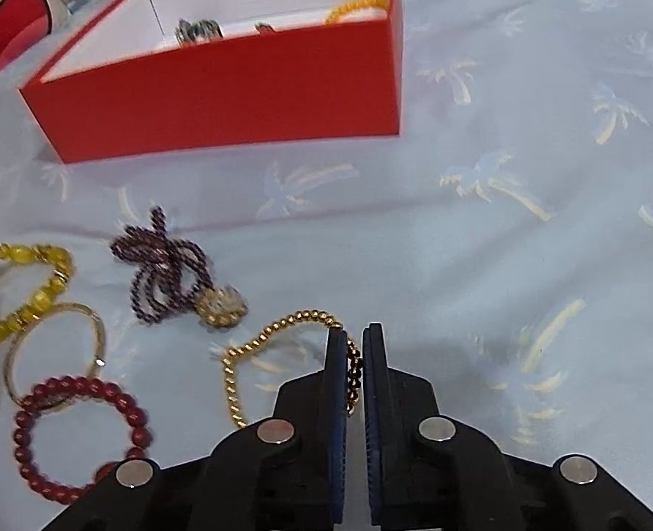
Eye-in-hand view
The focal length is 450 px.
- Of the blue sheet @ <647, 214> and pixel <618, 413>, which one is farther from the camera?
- The blue sheet @ <647, 214>
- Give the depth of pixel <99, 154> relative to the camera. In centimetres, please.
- 26.1 cm
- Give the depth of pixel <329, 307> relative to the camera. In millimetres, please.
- 171 mm
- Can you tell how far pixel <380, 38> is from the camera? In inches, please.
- 7.0 in
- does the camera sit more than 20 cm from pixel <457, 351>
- No
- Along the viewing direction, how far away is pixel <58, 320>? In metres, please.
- 0.191 m
